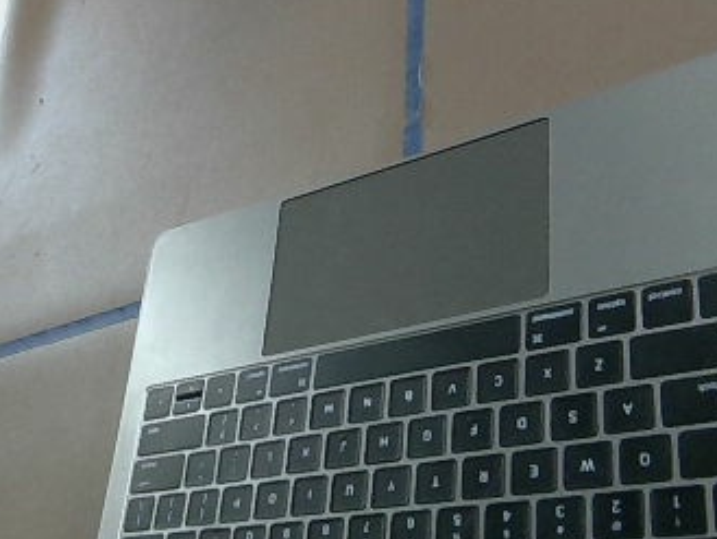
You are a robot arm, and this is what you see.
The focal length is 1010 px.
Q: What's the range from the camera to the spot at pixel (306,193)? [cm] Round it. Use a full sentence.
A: The camera is separated from the spot at pixel (306,193) by 49 centimetres.
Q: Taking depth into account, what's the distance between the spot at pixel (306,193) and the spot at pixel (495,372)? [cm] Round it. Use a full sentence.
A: The spot at pixel (495,372) lies at a distance from the spot at pixel (306,193) of about 15 centimetres.
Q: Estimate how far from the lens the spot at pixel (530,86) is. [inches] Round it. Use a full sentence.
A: Relative to the camera, the spot at pixel (530,86) sits at a depth of 18 inches.
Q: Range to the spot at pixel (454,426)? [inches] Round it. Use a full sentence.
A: Seen from the camera, the spot at pixel (454,426) lies at a depth of 15 inches.
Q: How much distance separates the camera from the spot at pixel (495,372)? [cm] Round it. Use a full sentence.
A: The z-distance from the camera to the spot at pixel (495,372) is 38 centimetres.
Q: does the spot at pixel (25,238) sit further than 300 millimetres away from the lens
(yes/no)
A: yes
